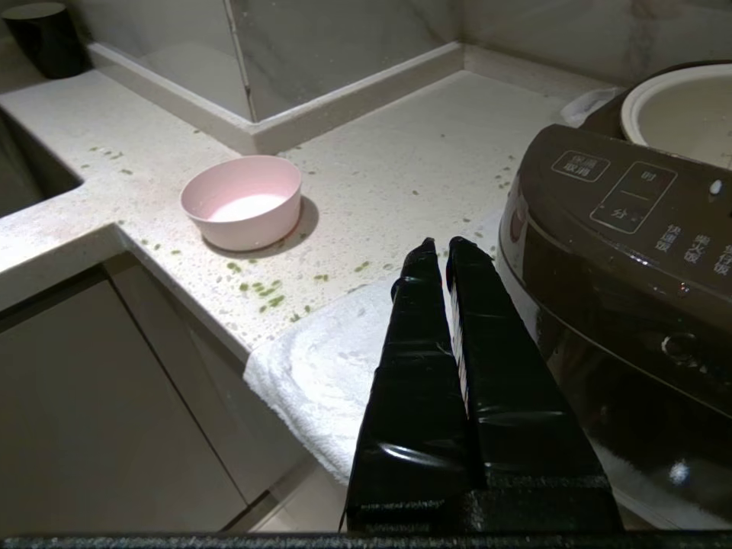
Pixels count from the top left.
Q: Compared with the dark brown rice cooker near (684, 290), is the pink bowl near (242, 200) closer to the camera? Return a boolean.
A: false
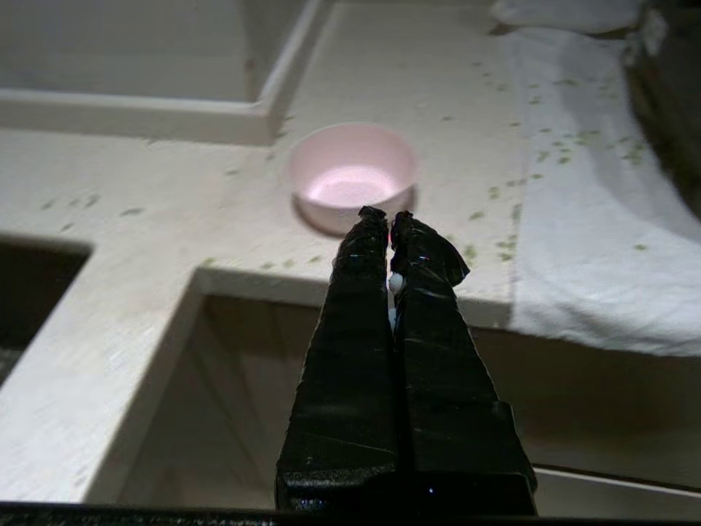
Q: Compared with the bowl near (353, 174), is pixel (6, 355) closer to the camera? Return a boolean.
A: false
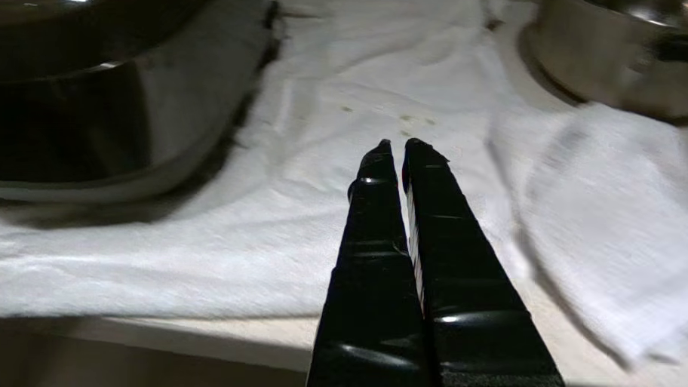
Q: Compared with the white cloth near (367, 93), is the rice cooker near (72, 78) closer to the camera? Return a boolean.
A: true
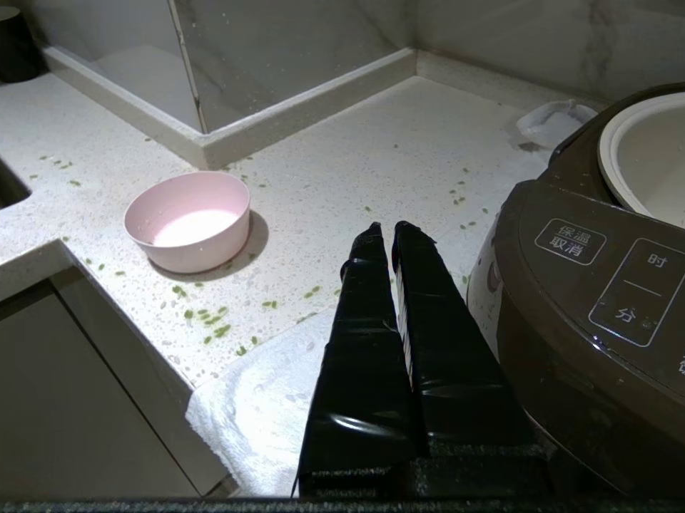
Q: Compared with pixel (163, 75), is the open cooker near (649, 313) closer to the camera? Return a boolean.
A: true
